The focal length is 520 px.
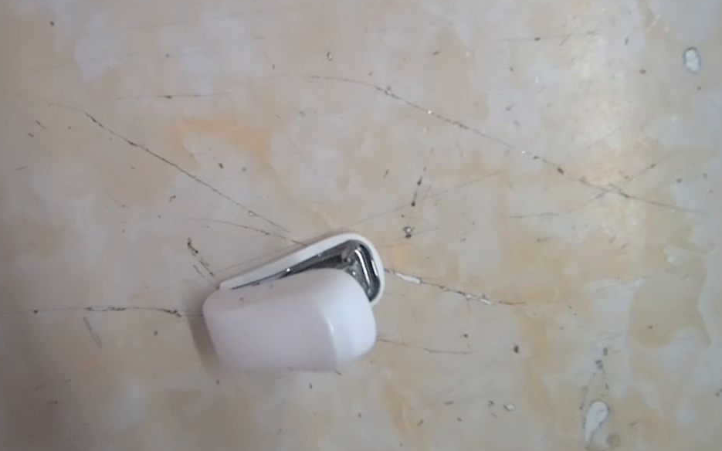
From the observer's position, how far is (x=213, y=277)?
0.192 metres

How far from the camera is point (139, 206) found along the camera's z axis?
185 mm

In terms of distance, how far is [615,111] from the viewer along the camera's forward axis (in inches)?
7.35

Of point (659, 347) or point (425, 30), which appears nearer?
point (425, 30)

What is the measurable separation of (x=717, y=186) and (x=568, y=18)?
3.02 inches

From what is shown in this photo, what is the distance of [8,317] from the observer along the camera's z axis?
19.1 centimetres

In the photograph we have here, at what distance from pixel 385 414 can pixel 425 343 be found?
32 mm

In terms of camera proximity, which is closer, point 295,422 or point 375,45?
point 375,45

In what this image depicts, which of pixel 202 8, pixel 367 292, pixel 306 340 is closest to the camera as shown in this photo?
pixel 306 340

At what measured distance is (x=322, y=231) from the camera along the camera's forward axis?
191 millimetres

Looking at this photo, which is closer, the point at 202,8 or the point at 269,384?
the point at 202,8

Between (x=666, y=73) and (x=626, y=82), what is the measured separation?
1.3 cm

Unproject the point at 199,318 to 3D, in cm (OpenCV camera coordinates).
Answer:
(-6.2, 3.3, 19.6)

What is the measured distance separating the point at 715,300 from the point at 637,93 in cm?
7.8

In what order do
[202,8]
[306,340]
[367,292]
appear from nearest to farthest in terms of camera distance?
1. [306,340]
2. [202,8]
3. [367,292]

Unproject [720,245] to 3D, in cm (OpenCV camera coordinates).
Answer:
(12.6, 0.6, 20.0)

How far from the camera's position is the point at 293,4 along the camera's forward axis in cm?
17.2

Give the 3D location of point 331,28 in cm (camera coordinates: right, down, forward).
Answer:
(-1.1, -6.2, 17.5)

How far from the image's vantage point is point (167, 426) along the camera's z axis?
20.5cm

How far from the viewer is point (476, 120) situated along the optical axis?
7.27 inches

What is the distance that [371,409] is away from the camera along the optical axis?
8.18 inches

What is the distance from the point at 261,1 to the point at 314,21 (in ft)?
0.062

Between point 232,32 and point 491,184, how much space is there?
10.3 cm
